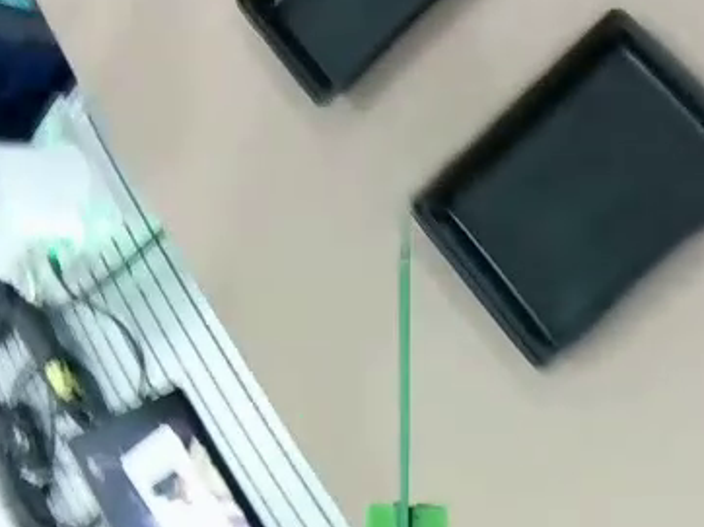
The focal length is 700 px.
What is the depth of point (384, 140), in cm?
48.7
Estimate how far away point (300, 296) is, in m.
0.53
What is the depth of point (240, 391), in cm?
74.5
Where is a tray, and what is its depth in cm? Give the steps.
Position in the image: (615, 156)
Edge pixels: (512, 108), (654, 265)
Apparent span = √((654 - 512)² + (265 - 108)²) = 212 px
Physical span ≈ 13.1 cm
Depth = focal length · physical span / apparent span = 700 · 13.1 / 212 = 43.3 cm
